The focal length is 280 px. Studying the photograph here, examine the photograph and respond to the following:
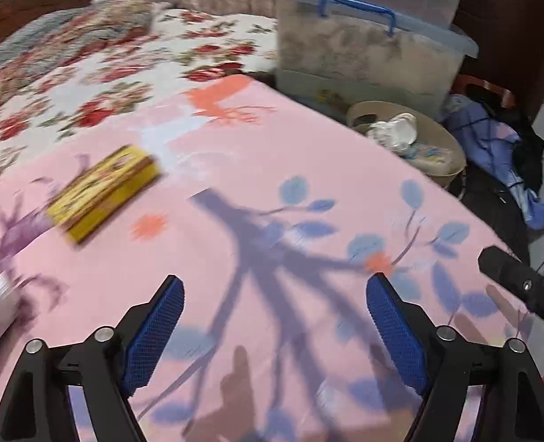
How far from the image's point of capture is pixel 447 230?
250mm

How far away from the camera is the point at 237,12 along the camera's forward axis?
3.709ft

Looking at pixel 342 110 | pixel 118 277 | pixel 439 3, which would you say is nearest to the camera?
pixel 118 277

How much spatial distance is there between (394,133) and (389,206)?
0.581ft

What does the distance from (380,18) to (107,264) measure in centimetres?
54.8

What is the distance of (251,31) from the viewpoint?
942 mm

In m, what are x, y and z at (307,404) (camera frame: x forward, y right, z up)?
(0.149, 0.023, -0.120)

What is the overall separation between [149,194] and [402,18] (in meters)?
0.50

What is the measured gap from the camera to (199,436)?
129 mm

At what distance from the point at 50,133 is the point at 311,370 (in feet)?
2.33

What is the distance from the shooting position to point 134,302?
0.609 ft

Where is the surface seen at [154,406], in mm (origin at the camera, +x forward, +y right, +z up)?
(137, -78, -123)

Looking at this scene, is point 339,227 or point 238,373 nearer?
point 238,373

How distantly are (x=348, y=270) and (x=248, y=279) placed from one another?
82 mm

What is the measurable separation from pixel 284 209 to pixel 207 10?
5.121 ft

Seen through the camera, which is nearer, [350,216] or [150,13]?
[350,216]

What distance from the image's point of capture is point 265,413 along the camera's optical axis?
144 millimetres

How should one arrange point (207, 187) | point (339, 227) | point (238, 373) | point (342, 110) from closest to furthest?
point (238, 373) → point (339, 227) → point (207, 187) → point (342, 110)

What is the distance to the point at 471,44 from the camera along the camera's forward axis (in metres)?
0.33

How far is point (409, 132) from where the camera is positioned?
40.6cm

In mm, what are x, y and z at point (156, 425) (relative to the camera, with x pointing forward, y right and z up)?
(129, -75, -133)

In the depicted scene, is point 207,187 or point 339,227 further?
point 207,187

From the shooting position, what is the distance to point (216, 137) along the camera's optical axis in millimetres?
338
